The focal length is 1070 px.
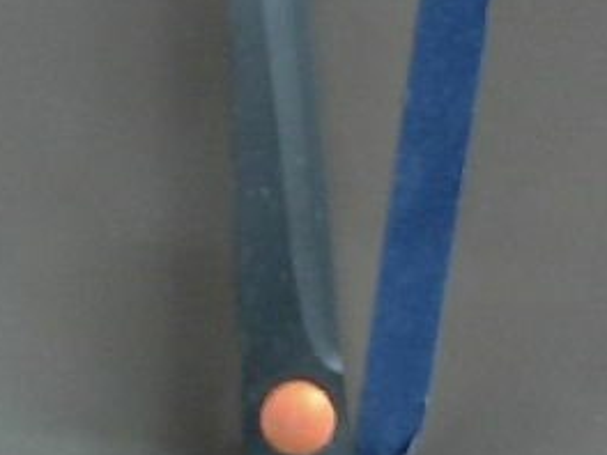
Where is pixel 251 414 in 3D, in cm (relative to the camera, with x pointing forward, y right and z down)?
(14.5, -0.7, 2.5)

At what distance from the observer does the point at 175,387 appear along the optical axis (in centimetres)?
15.2

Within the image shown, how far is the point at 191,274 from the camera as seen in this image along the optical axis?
0.490ft

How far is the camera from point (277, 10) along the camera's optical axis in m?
0.140

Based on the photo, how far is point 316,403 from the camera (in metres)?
0.143

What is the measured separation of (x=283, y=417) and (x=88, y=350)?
0.029 m

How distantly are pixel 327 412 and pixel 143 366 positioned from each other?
0.090 feet

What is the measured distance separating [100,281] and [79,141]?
2.0 cm

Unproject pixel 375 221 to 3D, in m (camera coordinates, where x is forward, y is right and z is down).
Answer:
(0.152, 0.010, -0.001)

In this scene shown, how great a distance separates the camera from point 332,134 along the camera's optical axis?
14.9cm

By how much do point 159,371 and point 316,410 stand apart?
0.024 metres

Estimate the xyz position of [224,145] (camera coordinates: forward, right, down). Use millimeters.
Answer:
(147, -11, -11)

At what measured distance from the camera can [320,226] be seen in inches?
5.62

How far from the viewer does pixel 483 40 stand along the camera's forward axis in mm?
149

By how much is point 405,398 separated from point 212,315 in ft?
0.101

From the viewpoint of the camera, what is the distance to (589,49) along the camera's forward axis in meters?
0.151

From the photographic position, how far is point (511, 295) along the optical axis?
0.156 meters
